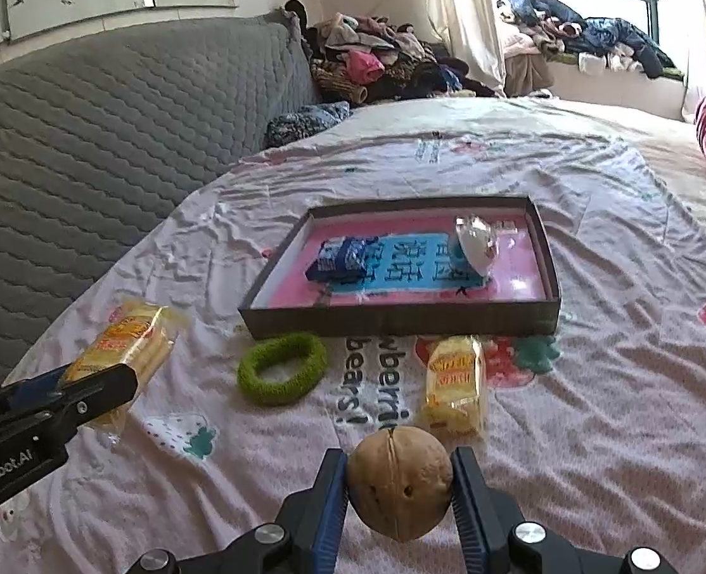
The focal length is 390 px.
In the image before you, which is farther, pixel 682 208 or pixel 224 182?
pixel 224 182

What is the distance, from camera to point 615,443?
19.3 centimetres

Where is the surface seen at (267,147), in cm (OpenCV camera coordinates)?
(-31.0, -50.2, 130.6)

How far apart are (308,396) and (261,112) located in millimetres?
1251

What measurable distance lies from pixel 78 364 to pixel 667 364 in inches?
16.04

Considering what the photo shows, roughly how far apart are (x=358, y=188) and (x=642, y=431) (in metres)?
0.547

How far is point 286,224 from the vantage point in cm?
59.6

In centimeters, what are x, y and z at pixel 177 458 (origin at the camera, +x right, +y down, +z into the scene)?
(-14.2, 12.6, 26.2)

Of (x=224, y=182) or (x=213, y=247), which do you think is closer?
(x=213, y=247)

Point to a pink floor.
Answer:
(379,297)

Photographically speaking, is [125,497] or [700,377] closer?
[700,377]

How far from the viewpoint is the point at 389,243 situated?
480 mm

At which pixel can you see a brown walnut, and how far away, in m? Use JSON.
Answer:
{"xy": [399, 493], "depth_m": 0.093}

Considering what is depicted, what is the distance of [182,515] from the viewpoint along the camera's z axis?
0.735 feet

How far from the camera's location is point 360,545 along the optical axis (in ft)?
0.591

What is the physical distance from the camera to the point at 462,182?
581mm

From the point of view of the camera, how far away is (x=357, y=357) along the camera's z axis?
33.4 centimetres

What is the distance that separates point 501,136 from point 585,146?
195mm

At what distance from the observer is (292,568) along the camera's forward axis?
0.066 meters

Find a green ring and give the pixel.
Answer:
(281, 370)
